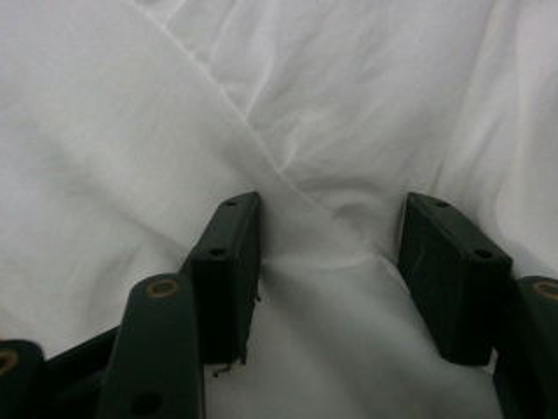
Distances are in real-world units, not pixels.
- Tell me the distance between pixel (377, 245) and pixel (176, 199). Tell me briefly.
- Roughly 2.9 in.
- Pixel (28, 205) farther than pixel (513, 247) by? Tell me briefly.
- Looks like 1.9 in.
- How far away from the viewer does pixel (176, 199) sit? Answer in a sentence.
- The camera is 5.6 in from pixel (176, 199).
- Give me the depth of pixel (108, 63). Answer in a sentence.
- I'd say 6.5 in.
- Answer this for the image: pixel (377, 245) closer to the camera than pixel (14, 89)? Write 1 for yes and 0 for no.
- 1
